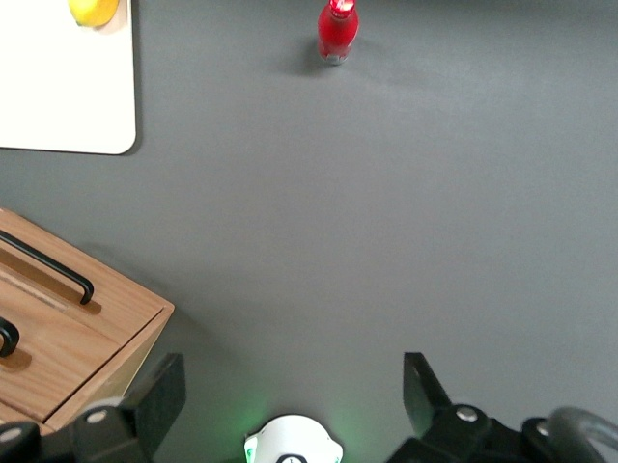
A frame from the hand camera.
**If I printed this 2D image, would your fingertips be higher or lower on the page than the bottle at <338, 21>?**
The fingertips are lower in the 2D image.

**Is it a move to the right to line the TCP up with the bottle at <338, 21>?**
yes

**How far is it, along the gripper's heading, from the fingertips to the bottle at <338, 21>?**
30.3 cm along the approach axis.

